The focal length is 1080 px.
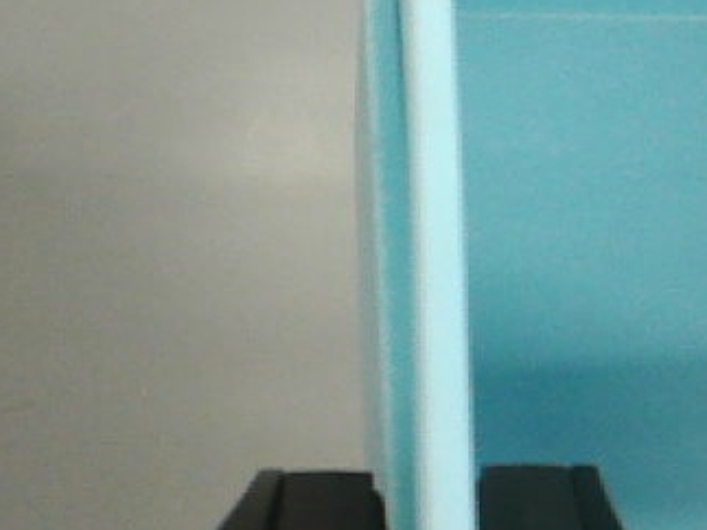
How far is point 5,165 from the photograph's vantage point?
1.590 meters

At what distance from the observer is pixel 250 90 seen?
5.297ft

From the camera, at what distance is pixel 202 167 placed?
1.539 meters

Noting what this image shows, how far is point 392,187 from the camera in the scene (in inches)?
4.95

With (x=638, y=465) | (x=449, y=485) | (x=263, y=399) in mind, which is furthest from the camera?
(x=263, y=399)

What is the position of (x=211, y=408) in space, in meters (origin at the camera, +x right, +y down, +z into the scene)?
(-0.179, 0.181, 1.389)

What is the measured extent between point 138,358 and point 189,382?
0.249 ft

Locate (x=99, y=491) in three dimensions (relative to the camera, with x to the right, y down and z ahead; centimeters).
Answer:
(-30.0, 26.8, 132.0)

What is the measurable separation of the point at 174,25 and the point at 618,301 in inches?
57.23

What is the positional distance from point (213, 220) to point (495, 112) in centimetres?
126.6

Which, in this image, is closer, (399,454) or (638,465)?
(399,454)

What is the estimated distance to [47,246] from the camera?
4.999 feet

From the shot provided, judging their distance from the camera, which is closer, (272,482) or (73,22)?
(272,482)

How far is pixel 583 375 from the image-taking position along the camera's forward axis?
233mm

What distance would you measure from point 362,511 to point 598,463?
14.9 centimetres

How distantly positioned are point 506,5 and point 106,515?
3.842 feet

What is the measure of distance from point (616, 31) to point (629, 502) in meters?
0.107

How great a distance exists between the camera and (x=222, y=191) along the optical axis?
60.07 inches

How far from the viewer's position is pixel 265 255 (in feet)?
4.931

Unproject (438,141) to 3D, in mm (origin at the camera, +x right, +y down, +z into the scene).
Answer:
(9, -13, 109)

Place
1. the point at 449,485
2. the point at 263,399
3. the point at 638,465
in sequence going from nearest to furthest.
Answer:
the point at 449,485
the point at 638,465
the point at 263,399

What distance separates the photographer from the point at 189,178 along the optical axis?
1521mm

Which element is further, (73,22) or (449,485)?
(73,22)
